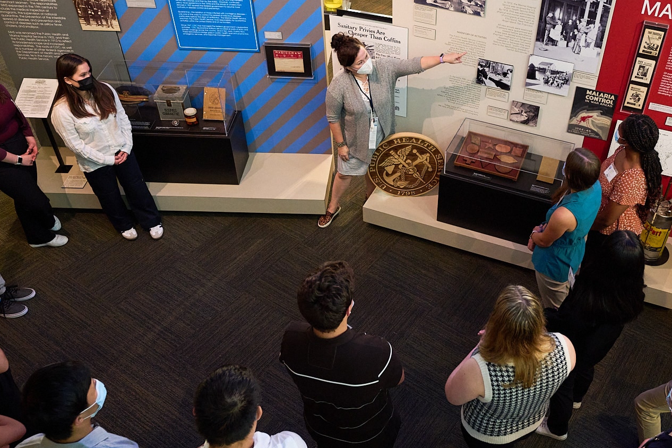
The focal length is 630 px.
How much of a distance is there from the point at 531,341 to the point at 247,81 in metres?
3.54

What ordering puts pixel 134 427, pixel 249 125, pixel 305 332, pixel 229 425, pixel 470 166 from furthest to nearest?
1. pixel 249 125
2. pixel 470 166
3. pixel 134 427
4. pixel 305 332
5. pixel 229 425

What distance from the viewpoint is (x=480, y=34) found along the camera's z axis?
13.6ft

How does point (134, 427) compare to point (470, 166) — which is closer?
point (134, 427)

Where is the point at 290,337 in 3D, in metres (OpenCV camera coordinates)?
(-0.16, 0.41, 2.31)

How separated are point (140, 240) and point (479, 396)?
3284mm

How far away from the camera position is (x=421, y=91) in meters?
4.66

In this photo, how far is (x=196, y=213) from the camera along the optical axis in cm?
513

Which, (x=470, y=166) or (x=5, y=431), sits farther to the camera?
(x=470, y=166)

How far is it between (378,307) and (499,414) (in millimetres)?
1858

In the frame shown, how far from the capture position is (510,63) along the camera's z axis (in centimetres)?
414

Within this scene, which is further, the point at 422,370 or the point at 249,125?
the point at 249,125

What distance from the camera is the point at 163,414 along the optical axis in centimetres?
374

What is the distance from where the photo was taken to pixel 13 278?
4669 mm

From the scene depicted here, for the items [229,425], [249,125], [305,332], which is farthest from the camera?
[249,125]

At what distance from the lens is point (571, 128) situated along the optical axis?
4199mm

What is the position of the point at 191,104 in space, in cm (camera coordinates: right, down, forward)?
(-110, -93, 500)

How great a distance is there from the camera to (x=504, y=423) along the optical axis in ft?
8.19

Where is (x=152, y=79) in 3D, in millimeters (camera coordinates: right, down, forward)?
(-1417, -1128, 5070)

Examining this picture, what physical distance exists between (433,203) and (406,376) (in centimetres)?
147

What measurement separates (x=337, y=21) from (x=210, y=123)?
1247 millimetres

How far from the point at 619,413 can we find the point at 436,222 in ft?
5.94

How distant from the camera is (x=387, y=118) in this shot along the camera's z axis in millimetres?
4503
